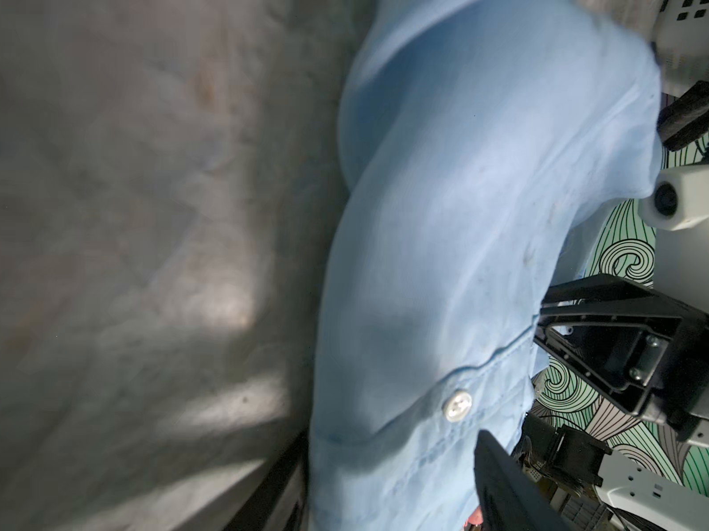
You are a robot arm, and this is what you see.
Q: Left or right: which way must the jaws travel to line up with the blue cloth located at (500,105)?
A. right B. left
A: A.
